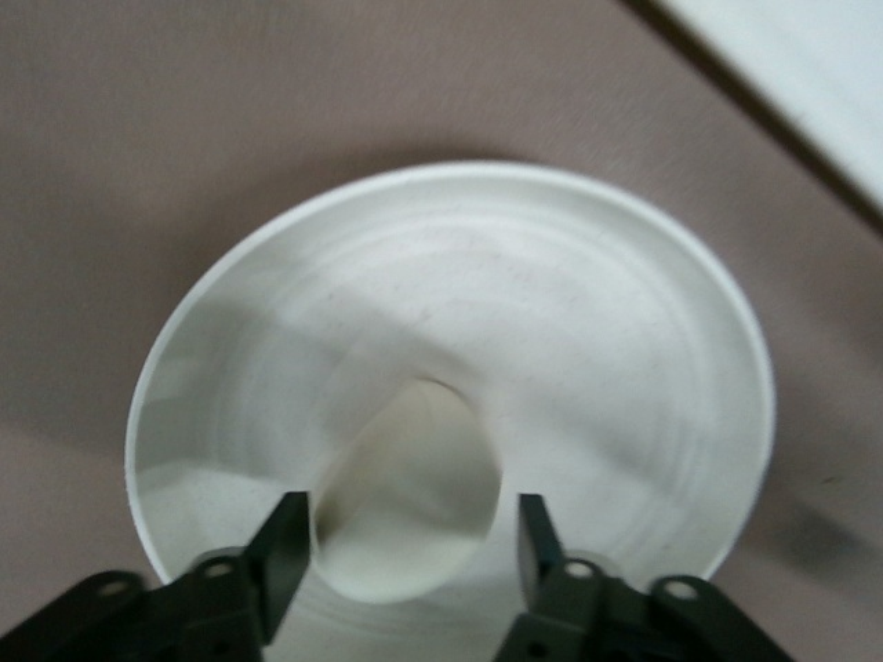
Q1. Before grasping the plate located at (x=621, y=345), what lateral and vertical alignment move is needed in cm? Round it. Number only. Positive means right and down.
A1. [7, -6]

Q2. Along the viewing direction, how far away is the plate located at (x=621, y=345) in cm? Round it. Number only.
A2. 17

